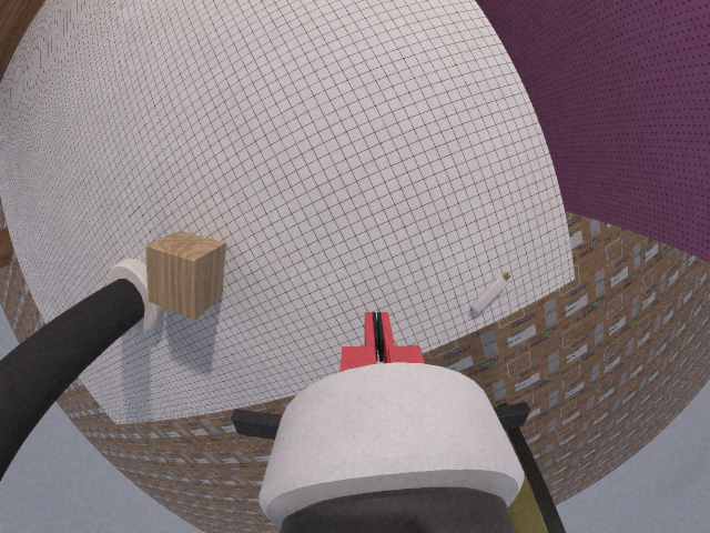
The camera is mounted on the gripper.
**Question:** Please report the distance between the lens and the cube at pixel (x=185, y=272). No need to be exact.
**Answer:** roughly 8 in

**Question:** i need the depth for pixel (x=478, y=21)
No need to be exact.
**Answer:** roughly 6 in

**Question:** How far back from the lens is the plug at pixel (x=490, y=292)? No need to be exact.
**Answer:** roughly 9 in

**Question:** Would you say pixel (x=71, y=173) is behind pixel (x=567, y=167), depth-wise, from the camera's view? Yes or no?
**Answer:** no

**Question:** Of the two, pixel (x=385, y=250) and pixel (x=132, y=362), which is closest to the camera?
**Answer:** pixel (x=385, y=250)

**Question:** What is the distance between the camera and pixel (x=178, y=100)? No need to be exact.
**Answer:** roughly 8 in

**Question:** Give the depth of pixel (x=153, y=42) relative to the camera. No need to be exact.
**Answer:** roughly 7 in

